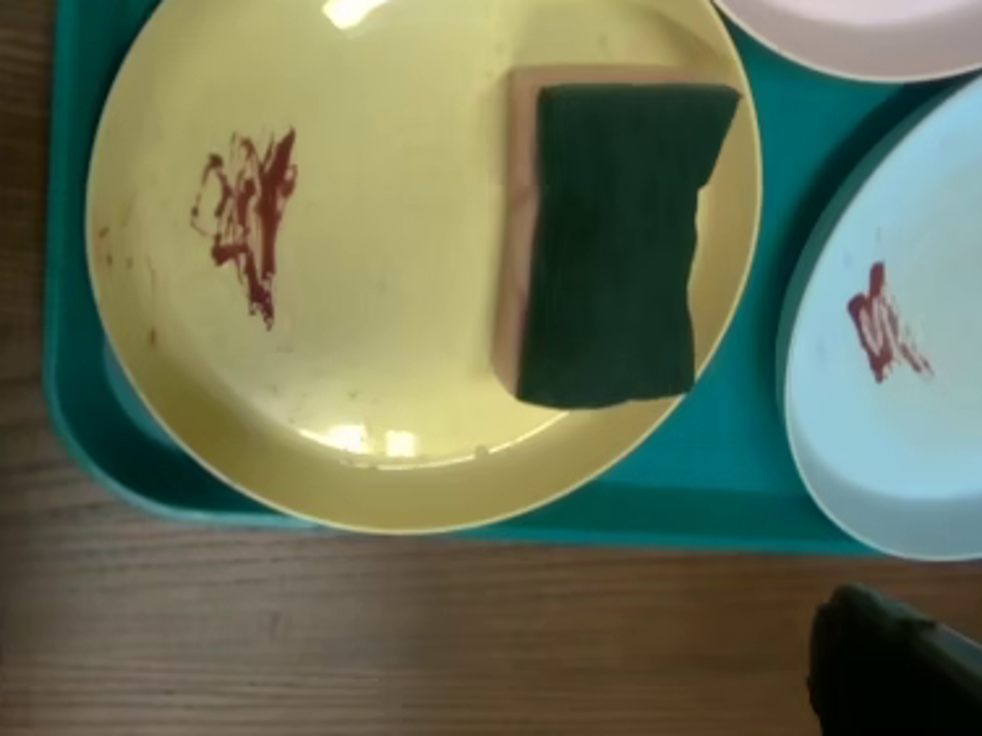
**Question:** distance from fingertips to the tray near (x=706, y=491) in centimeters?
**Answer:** Approximately 23.7 cm

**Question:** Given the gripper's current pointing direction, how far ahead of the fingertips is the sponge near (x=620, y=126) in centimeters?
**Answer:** Approximately 14.5 cm

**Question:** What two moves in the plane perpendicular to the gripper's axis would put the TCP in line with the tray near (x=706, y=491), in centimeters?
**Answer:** 10.9 cm to the right and 11.6 cm down

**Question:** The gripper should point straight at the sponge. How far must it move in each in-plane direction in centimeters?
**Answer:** 5.5 cm to the right and 2.2 cm up

